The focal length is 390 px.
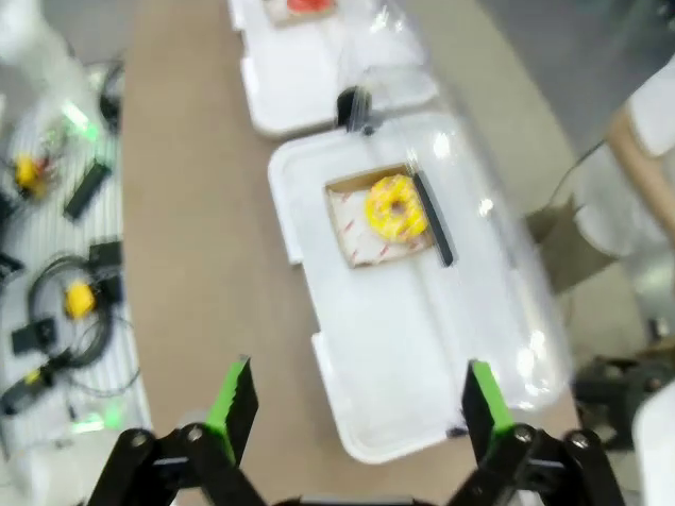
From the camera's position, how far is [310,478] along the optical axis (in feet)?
1.46

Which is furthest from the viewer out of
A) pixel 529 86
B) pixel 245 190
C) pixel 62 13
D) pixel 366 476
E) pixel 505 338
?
pixel 529 86

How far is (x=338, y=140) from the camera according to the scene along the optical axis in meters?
0.56

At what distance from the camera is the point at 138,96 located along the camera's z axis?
631 mm

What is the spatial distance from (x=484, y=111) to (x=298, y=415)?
1.68m

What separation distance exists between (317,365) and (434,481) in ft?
0.74

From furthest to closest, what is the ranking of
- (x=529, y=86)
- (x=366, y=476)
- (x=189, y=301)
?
1. (x=529, y=86)
2. (x=189, y=301)
3. (x=366, y=476)

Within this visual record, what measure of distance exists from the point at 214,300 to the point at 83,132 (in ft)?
2.02

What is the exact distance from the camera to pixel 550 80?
1.76 m

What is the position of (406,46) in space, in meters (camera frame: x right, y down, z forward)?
(0.086, -0.260, 0.432)

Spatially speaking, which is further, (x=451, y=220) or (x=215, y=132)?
(x=215, y=132)

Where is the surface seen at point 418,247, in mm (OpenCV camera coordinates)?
(111, -8, 521)

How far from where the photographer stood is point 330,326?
497 mm

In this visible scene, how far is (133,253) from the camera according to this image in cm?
54.0

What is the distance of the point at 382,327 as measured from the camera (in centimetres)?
50.1

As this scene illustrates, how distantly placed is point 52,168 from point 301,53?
65.8 centimetres

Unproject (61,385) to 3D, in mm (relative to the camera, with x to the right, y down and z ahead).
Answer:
(-553, 261, 597)

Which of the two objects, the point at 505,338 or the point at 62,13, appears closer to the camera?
the point at 505,338

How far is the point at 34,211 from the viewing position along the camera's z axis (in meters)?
0.72

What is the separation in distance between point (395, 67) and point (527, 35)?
2125mm

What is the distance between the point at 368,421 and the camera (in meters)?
0.46

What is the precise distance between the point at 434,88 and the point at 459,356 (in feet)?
1.12

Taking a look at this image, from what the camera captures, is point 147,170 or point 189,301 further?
point 147,170
